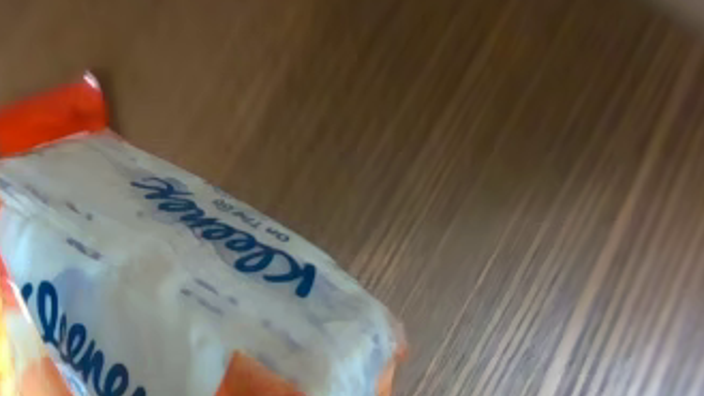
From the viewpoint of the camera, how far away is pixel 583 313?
0.24m

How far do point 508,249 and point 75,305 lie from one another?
18.2cm

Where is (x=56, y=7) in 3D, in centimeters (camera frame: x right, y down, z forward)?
(-9.1, -5.9, 20.7)

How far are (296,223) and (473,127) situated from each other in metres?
0.07

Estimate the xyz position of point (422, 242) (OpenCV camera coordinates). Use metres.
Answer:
(0.021, 0.015, 0.231)

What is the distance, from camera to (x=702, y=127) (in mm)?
271

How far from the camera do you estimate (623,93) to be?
26.4cm

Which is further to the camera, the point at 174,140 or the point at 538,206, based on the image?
the point at 538,206

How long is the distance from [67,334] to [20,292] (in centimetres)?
1.1

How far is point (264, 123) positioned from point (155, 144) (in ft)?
0.12

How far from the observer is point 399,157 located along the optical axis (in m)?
0.23

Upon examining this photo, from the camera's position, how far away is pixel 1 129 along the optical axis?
0.637ft

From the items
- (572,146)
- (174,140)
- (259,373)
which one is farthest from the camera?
(572,146)

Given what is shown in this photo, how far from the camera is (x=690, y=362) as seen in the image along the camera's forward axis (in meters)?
0.25

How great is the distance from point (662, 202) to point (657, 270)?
0.93 inches

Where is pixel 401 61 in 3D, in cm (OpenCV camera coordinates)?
(1.5, -4.4, 24.0)

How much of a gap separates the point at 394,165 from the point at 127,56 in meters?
0.09

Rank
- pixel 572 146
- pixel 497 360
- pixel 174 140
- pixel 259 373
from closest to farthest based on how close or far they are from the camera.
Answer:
pixel 259 373 → pixel 174 140 → pixel 497 360 → pixel 572 146

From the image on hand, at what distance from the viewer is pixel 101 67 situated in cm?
20.8

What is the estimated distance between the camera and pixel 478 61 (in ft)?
0.82

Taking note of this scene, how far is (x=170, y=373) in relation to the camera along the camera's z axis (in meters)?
0.07

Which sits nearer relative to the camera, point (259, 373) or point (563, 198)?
point (259, 373)

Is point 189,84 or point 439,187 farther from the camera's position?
point 439,187
